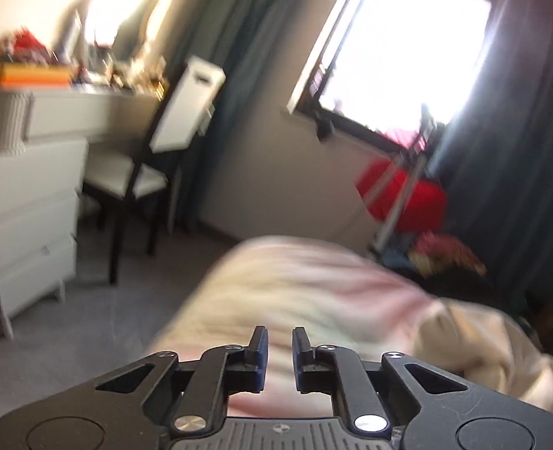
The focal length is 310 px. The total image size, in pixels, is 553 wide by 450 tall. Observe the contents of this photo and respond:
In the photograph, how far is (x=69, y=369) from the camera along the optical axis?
73.8 centimetres

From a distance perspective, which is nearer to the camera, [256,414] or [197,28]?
[256,414]

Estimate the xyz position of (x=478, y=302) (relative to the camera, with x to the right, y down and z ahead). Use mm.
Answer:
(809, 289, 1009)

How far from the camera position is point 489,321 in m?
0.41

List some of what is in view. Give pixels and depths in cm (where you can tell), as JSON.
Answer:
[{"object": "chair", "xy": [147, 170]}, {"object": "bright window", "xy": [407, 46]}, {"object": "white dresser", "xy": [32, 220], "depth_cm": 70.7}]

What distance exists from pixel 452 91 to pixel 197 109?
1.34 meters

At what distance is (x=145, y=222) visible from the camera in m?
1.68

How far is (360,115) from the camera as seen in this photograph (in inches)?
62.82

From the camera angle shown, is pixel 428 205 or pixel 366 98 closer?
pixel 428 205

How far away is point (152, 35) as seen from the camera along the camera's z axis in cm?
125.9

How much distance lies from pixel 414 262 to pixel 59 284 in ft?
4.95

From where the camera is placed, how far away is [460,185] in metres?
1.39

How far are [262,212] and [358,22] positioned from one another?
127.8 cm

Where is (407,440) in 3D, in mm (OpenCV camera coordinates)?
(27, 43, 47)

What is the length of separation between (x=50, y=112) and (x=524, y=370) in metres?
1.17

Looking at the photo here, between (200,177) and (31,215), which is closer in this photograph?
(31,215)

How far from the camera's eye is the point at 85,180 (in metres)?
1.02

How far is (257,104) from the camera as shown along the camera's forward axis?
65.08 inches
